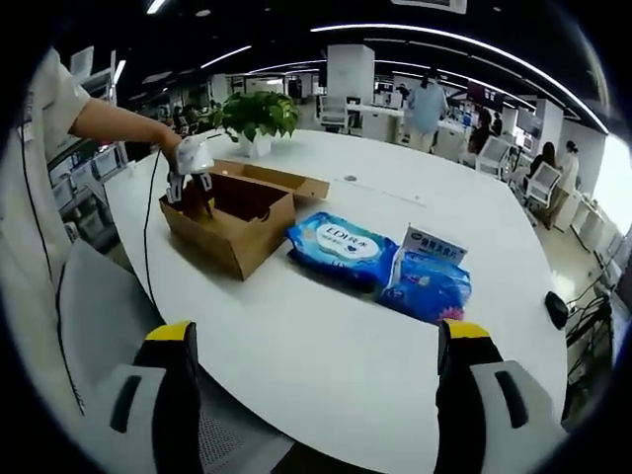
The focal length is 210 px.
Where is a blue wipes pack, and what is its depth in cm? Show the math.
Position in the image: (332, 246)
Opposite edges: (290, 228), (390, 271)
Apparent span = sqrt((390 - 290)^2 + (271 - 228)^2) = 109 px
True span: about 17.6 cm
Distance from the camera = focal length * true span / apparent span = 210 * 17.6 / 109 = 33.9 cm
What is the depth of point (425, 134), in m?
2.271
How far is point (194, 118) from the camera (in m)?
4.326
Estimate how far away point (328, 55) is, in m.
4.034
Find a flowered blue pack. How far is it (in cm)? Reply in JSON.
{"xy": [429, 288], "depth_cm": 25.0}
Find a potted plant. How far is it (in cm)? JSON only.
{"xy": [253, 118], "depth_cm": 67.7}
